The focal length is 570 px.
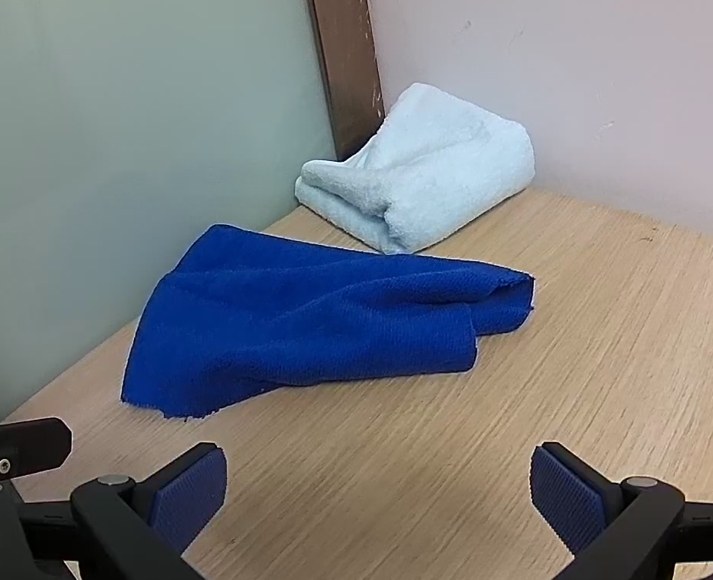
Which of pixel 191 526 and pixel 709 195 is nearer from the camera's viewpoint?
pixel 191 526

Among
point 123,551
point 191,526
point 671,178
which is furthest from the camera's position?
point 671,178

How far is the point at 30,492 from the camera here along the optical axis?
283 mm

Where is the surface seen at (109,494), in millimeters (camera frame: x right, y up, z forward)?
(-41, -33, 84)

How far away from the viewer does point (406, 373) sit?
12.23 inches

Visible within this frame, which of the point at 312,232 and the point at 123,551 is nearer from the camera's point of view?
the point at 123,551

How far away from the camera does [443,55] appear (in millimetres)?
475

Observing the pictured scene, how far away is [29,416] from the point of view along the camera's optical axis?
335mm

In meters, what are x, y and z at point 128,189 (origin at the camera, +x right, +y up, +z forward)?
(-0.162, 0.072, 0.382)

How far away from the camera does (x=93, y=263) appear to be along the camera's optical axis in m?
0.377

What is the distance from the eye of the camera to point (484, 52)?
0.447 m

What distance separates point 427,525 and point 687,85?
13.60 inches

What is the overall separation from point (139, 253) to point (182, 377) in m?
0.131

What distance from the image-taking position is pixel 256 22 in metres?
0.419

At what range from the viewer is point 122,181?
0.377m

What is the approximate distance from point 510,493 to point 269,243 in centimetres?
24.9

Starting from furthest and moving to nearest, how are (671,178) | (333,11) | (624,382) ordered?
1. (333,11)
2. (671,178)
3. (624,382)

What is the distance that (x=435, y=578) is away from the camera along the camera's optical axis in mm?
218

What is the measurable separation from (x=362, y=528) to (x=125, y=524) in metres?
0.188

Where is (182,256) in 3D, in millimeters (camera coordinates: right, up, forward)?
(-135, 27, 435)

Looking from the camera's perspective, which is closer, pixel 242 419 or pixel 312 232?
pixel 242 419

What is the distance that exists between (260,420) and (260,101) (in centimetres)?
26.6

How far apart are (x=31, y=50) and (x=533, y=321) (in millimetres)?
354
